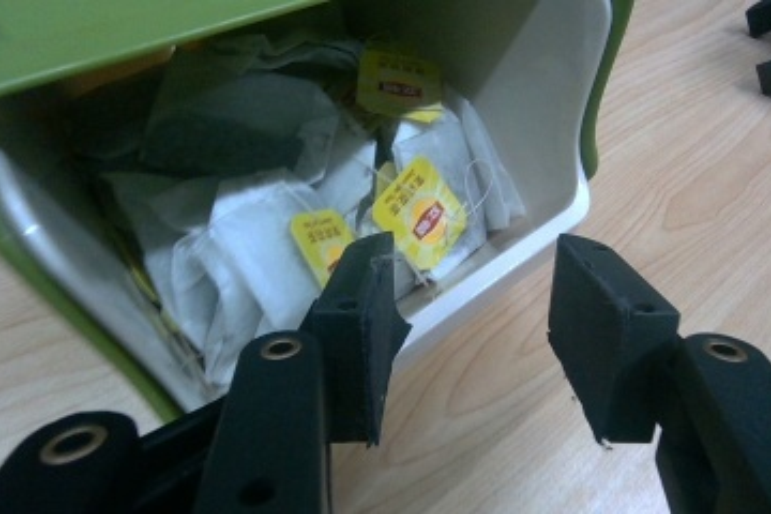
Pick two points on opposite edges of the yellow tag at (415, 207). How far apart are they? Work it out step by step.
Physical span ≈ 3.0 cm
Endpoints: (392, 184), (453, 244)
Apparent span = sqrt((453 - 392)^2 + (244 - 184)^2) = 86 px
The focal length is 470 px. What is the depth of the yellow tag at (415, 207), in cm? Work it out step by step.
Depth = focal length * physical span / apparent span = 470 * 3.0 / 86 = 16.4 cm
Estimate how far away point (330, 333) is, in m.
0.074
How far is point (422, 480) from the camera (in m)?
0.156
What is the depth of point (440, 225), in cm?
16.0
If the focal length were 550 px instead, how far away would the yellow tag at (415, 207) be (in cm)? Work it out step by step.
Depth = focal length * physical span / apparent span = 550 * 3.0 / 86 = 19.2 cm
